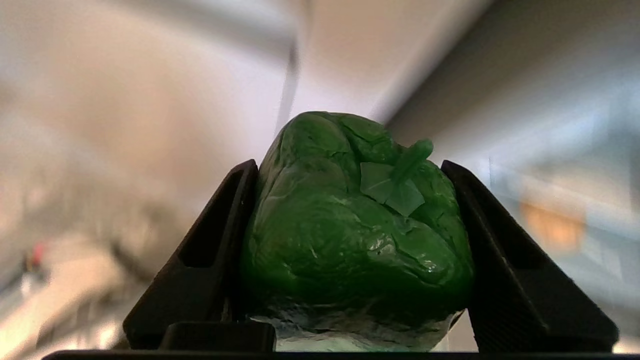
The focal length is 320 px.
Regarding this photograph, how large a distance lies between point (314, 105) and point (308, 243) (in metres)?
0.188

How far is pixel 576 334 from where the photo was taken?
0.200 feet

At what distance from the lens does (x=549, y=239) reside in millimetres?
445

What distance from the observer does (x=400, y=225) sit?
76 mm

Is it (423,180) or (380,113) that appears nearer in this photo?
(423,180)

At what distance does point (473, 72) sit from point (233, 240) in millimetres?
177

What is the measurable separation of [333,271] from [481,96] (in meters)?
0.174

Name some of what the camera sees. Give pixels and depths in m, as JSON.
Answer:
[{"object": "pepper", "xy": [354, 225], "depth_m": 0.071}]

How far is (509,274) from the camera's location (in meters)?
0.072

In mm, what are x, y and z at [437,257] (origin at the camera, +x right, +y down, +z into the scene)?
(27, 18, 74)

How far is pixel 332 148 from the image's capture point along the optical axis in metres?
0.086

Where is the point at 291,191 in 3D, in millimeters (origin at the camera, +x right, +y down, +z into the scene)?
(-7, 2, 78)

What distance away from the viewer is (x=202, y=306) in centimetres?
6.6

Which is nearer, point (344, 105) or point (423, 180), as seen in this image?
point (423, 180)

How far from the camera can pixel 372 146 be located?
0.298 ft

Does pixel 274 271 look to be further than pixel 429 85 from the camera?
No

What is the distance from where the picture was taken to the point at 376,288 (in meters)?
0.072

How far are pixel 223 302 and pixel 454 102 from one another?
19.6cm
